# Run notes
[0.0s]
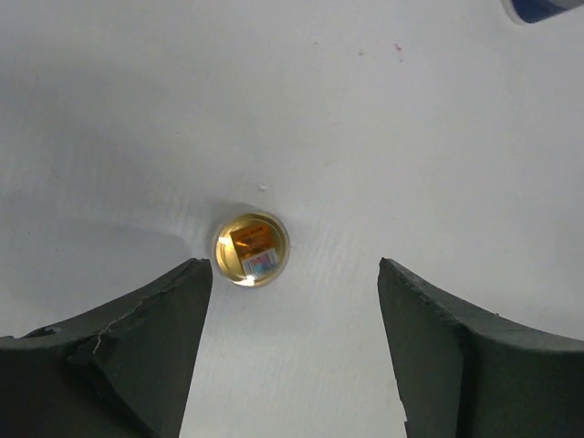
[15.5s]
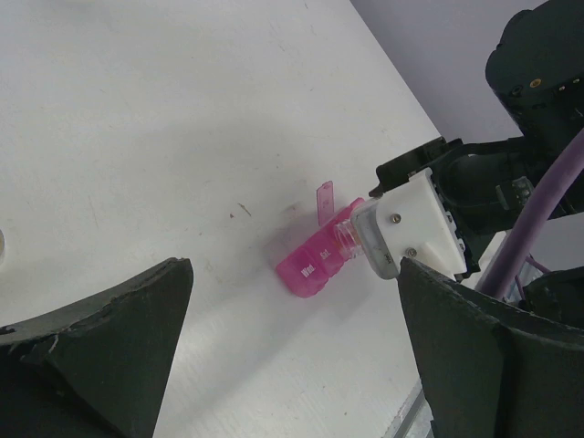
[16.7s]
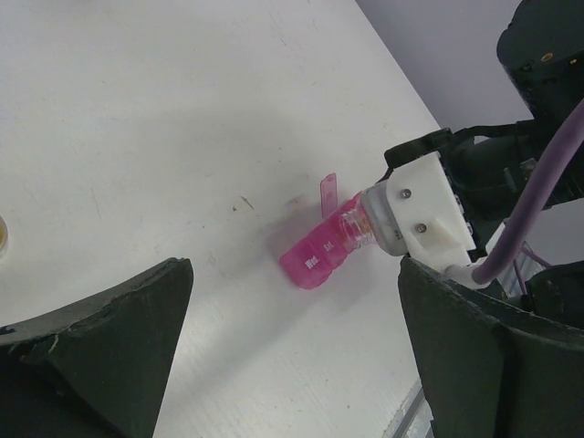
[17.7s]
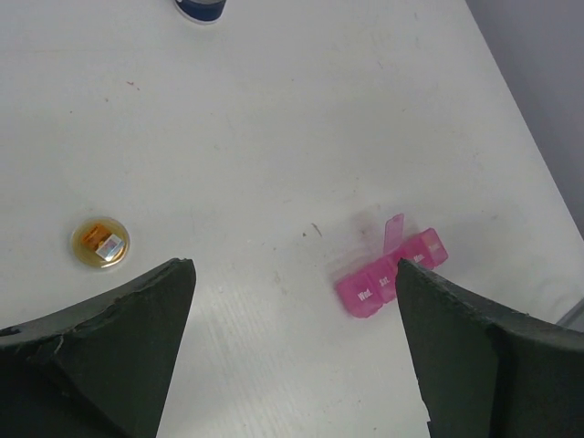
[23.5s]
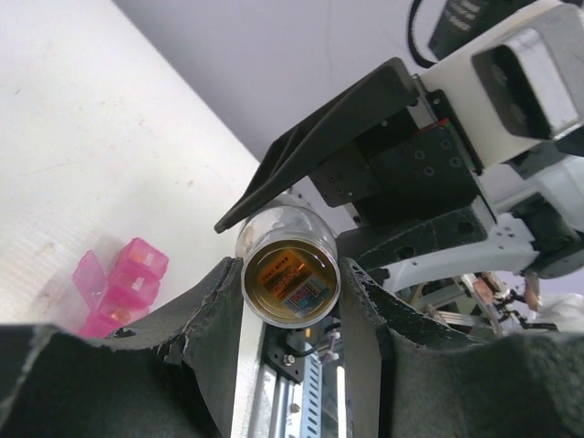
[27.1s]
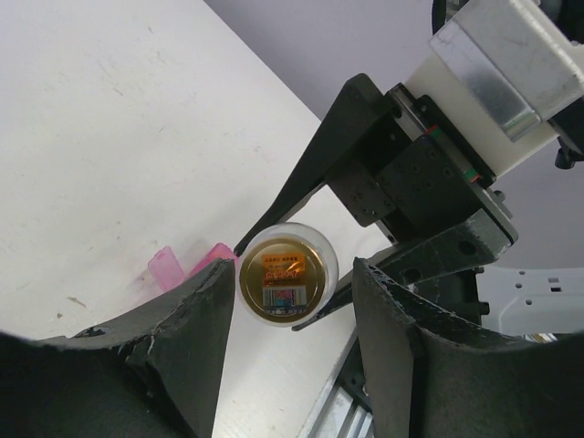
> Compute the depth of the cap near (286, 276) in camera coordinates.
14.9 centimetres
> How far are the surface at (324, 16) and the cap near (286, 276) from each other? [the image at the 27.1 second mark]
57.5 centimetres
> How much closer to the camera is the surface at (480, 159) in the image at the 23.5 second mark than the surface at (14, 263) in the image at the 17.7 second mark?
6.1 centimetres
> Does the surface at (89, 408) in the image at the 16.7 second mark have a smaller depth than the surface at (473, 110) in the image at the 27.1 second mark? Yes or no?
Yes
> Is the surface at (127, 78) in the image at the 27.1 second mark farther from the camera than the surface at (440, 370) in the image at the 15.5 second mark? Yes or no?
Yes
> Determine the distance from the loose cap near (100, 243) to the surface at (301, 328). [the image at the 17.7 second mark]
17.9 centimetres
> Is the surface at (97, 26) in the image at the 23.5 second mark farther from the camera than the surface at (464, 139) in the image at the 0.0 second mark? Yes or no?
Yes
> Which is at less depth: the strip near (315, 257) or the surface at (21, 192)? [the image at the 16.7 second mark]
The surface at (21, 192)
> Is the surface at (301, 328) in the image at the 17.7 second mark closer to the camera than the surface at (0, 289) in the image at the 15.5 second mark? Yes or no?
No
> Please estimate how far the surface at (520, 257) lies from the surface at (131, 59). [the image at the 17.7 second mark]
53.3 centimetres
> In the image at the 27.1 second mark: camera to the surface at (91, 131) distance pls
38.6 centimetres
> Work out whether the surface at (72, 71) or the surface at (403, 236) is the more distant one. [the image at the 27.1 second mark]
The surface at (72, 71)
